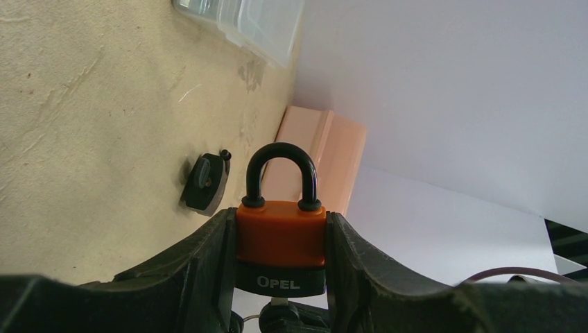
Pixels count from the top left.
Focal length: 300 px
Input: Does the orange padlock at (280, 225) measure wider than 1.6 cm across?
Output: Yes
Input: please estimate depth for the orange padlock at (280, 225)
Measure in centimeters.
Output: 12.6 cm
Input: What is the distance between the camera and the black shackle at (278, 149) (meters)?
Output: 0.129 m
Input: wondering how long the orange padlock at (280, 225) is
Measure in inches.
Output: 2.7 in
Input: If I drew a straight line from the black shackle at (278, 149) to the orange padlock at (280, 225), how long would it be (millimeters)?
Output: 33 mm
